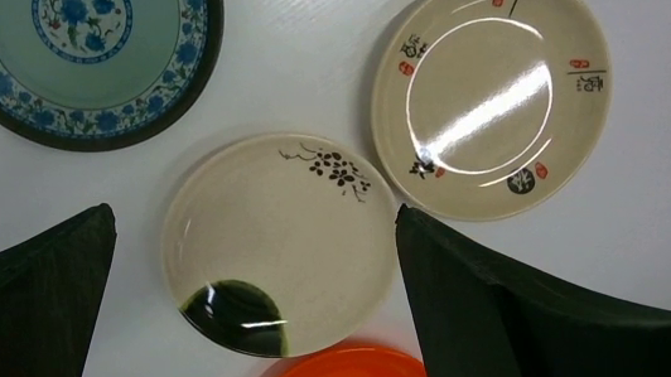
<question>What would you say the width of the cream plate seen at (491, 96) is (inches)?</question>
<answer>I'd put it at 6.1 in.</answer>
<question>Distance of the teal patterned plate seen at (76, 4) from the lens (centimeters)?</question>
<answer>Roughly 27.0 cm.</answer>
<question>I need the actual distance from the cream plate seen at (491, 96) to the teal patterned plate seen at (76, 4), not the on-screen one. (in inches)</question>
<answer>Close to 9.9 in.</answer>
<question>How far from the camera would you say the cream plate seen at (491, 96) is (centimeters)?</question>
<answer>Roughly 31.0 cm from the viewpoint.</answer>
